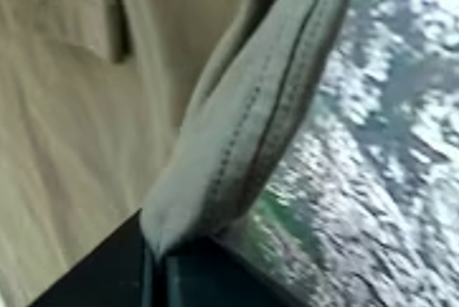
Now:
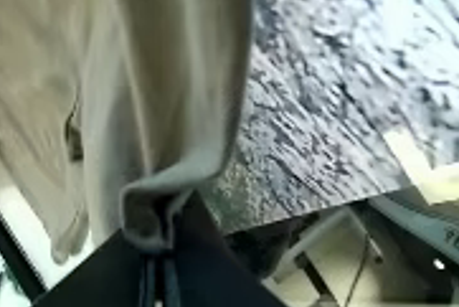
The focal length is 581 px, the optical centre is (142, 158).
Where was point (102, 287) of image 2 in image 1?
on the gripper
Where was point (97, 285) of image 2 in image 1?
on the gripper
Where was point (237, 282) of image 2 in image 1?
on the gripper
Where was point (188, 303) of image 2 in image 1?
on the gripper
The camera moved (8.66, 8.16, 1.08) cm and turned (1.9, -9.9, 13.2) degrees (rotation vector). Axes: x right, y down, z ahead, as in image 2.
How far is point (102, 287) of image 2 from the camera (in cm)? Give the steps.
In image 1: it moves with the camera, so can't triangulate
Estimated depth ≈ 11.3 cm
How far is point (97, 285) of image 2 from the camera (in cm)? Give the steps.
In image 1: it moves with the camera, so can't triangulate
Estimated depth ≈ 11.4 cm
